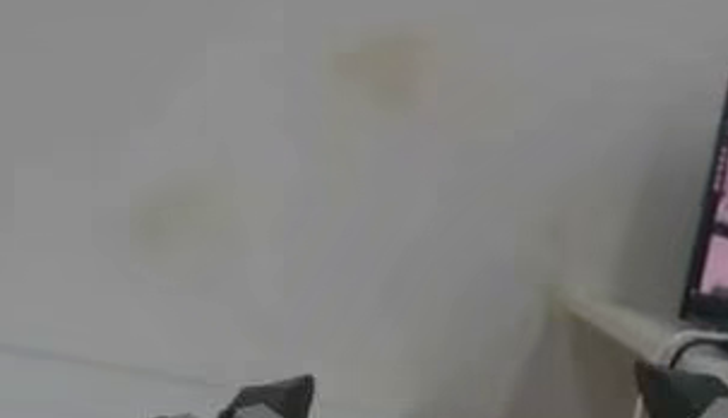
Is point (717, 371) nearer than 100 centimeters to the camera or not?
yep
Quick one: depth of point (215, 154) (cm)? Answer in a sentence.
Point (215, 154) lies at roughly 71.2 centimeters from the camera.
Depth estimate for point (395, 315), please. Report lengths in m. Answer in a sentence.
From where the picture was taken, point (395, 315) is about 0.756 meters away.
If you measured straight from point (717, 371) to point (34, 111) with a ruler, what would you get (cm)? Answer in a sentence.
Point (717, 371) and point (34, 111) sit about 58.0 centimeters from each other.
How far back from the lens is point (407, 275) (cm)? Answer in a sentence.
In this image, the depth of point (407, 275) is roughly 75.5 centimeters.
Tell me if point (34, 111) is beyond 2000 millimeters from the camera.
nope
